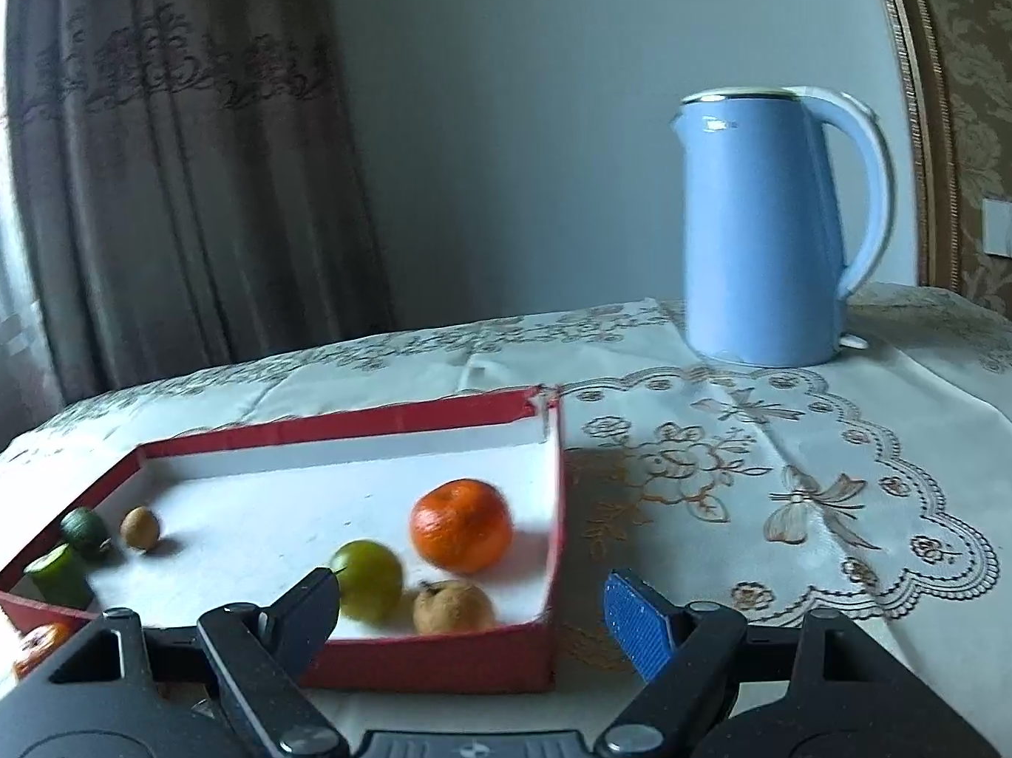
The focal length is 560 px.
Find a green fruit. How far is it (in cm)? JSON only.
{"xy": [368, 572], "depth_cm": 20.7}
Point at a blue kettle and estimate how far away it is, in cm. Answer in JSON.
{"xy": [771, 281], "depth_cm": 37.2}
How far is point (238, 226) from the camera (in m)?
0.975
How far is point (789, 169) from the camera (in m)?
0.333
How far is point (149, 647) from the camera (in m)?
0.080
